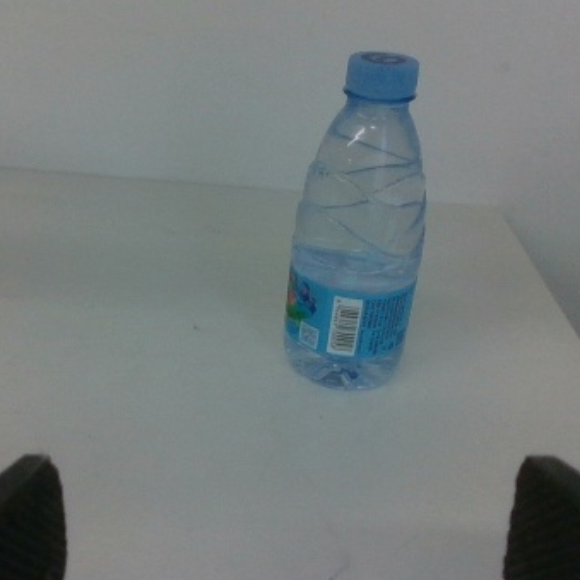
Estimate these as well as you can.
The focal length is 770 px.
Q: Along the approach direction, how far is the blue cap past the fingertips?
A) 26.1 cm B) 55.4 cm
A: A
Q: Give the horizontal offset in the image from the fingertips to the blue cap.
A) 5.1 cm to the right B) 5.1 cm to the left
A: A
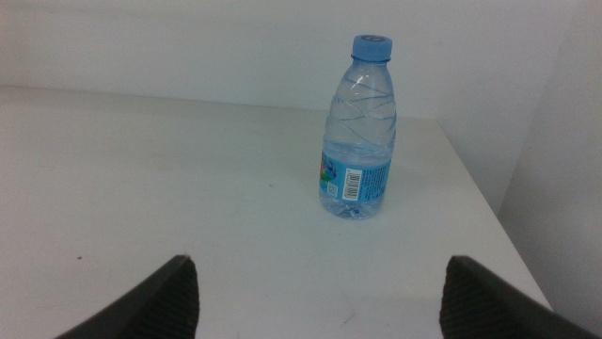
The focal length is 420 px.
Q: Along the approach direction, how far is the blue cap past the fingertips?
A) 50.0 cm B) 26.1 cm
A: B
Q: Give the horizontal offset in the image from the fingertips to the bottle.
A) 4.5 cm to the left B) 4.5 cm to the right
A: B
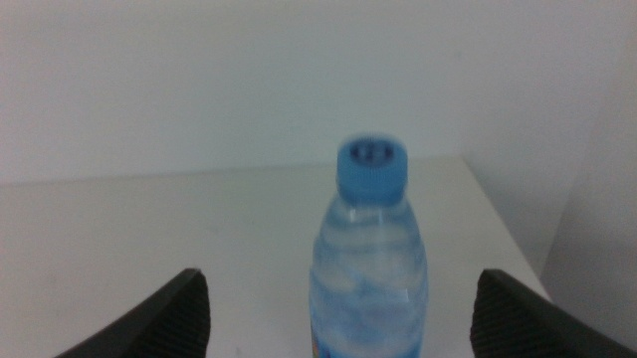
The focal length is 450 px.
Q: Along the approach direction, how far is the blue cap past the fingertips?
A) 9.8 cm B) 1.0 cm C) 4.6 cm D) 2.2 cm
A: A
Q: Give the horizontal offset in the image from the fingertips to the blue cap. Measure in cm.
A: 1.8 cm to the right
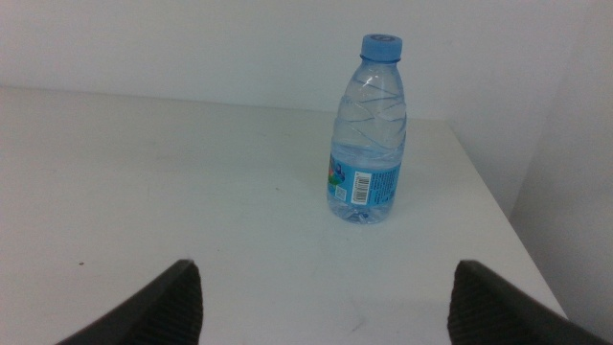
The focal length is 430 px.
Q: Along the approach direction, how far is the bottle past the fingertips?
A) 63.3 cm B) 40.5 cm C) 25.8 cm
A: C
Q: Give the horizontal offset in the image from the fingertips to the blue cap.
A) 5.2 cm to the right B) 5.2 cm to the left
A: A
